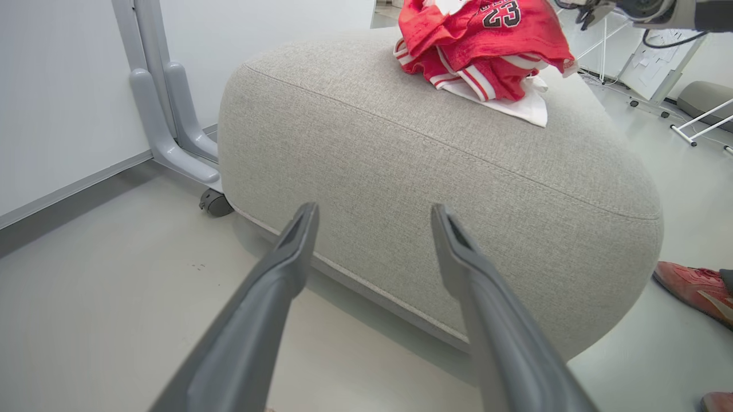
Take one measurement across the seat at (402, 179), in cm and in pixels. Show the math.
Actual size ≈ 50.0 cm
Opposite edges: (218, 136), (662, 240)
Apparent size = √((662 - 218)² + (240 - 136)²) = 456 px
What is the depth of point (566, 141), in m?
0.275
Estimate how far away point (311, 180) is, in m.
0.322
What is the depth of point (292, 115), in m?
0.309
